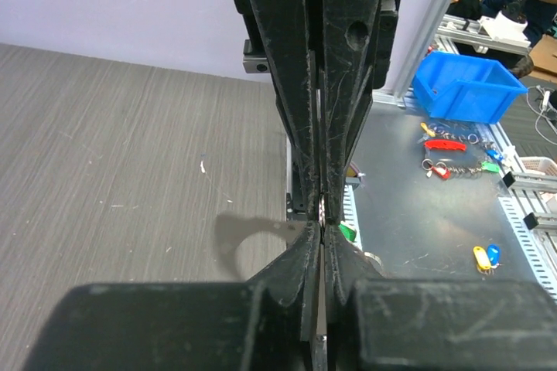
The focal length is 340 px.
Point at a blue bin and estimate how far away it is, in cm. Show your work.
Pixel: (466, 86)
Opposite edges: (412, 81), (517, 95)
Apparent size = √((517 − 412)² + (95 − 81)²) = 106 px
Real size ≈ 26.0 cm
Distance from the camera = focal length × real size ÷ apparent size = 340 × 26.0 ÷ 106 = 83.4 cm
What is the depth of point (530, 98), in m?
2.982
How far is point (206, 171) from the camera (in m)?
0.603
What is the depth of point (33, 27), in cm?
69.3
